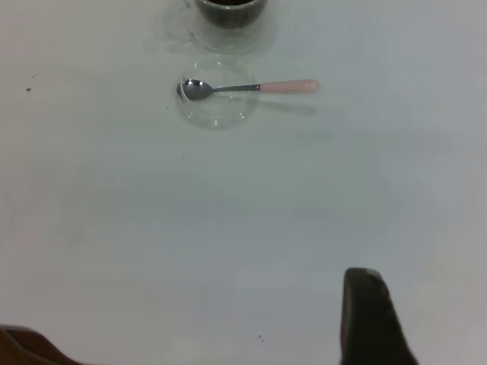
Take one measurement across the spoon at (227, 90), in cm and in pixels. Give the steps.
True span ≈ 14.8 cm
Edges: (176, 90), (316, 90)
Span in pixels = 316 − 176 = 140 px
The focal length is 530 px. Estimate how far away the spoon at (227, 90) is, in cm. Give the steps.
Depth = focal length × true span ÷ span in pixels = 530 × 14.8 ÷ 140 = 56.0 cm
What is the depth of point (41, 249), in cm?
48.0
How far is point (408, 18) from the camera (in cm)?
61.5
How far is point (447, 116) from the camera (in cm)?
55.1
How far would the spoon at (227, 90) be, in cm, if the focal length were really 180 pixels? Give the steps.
Depth = focal length × true span ÷ span in pixels = 180 × 14.8 ÷ 140 = 19.0 cm
